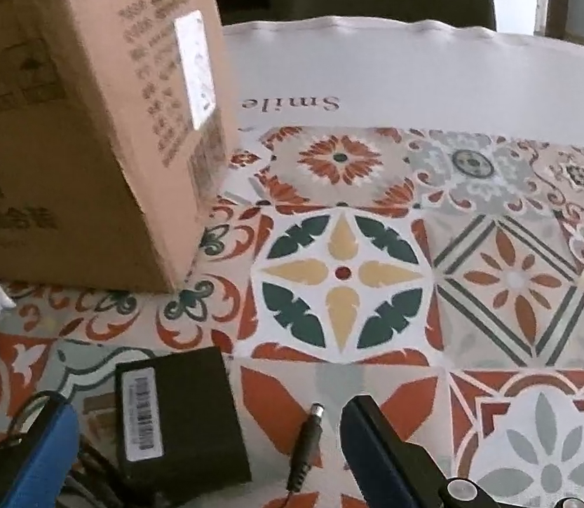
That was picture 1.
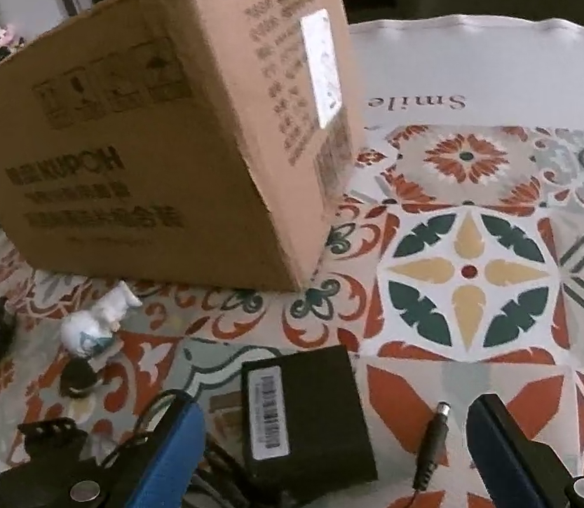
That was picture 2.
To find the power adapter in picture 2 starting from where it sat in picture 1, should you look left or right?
Right.

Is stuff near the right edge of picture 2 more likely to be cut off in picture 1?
No.

